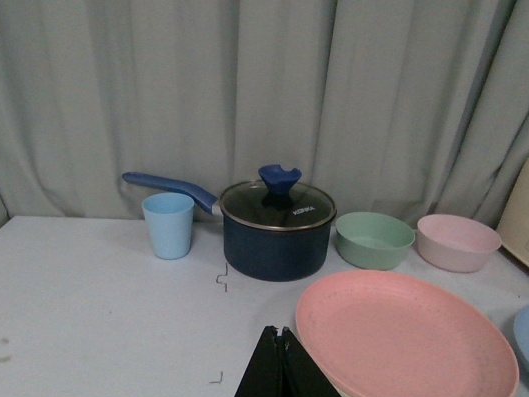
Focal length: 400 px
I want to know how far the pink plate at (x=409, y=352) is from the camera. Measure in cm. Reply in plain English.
The pink plate at (x=409, y=352) sits about 44.0 centimeters away.
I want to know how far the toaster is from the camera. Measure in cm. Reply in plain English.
The toaster sits about 59.8 centimeters away.
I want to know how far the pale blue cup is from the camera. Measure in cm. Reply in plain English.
The pale blue cup sits about 61.8 centimeters away.
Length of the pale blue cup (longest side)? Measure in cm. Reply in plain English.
That's around 10.3 centimeters.
